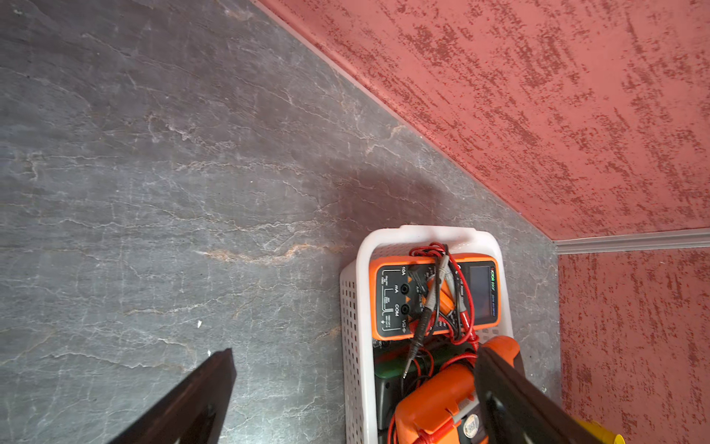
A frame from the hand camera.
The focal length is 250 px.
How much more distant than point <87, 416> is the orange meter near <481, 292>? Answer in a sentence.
The gap is 0.095 m.
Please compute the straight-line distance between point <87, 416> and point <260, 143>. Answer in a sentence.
They're about 0.275 m apart.
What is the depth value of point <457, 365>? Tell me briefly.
Somewhere near 0.264 m.
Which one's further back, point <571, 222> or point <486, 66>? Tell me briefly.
Looks like point <571, 222>.
